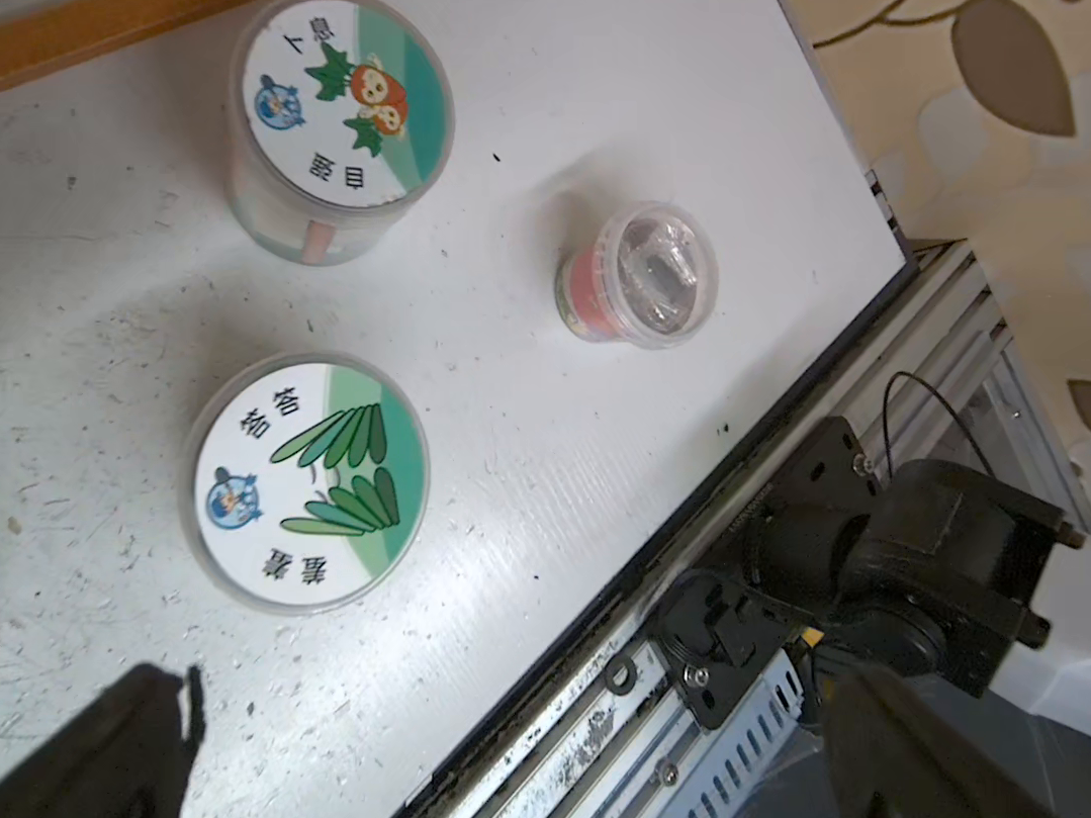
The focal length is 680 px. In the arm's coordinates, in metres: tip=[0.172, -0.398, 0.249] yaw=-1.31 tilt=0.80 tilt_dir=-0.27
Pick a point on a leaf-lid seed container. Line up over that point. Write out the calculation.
Leaf-lid seed container: at (308, 483)
Where the gripper would land: (308, 566)
Gap right in the image ≈ -0.002 m
Gap up in the image ≈ 0.024 m
Image right, in the arm's axes = (cos(yaw), sin(yaw)) = (cos(-1.31), sin(-1.31)) = (0.258, -0.966)
Image up, in the arm's axes = (-sin(yaw), cos(yaw)) = (0.966, 0.258)
Move = gap right × image right + gap up × image up = -0.002 × (0.258, -0.966) + 0.024 × (0.966, 0.258) = (0.023, 0.008) m
Goal = tip + move = (0.172, -0.398) + (0.023, 0.008) = (0.195, -0.390) m
Distance to move = √(0.023² + 0.008²) = 0.024 m
Lined up before moving (within 0.02 m)? 0.024 ≥ 0.02, so no
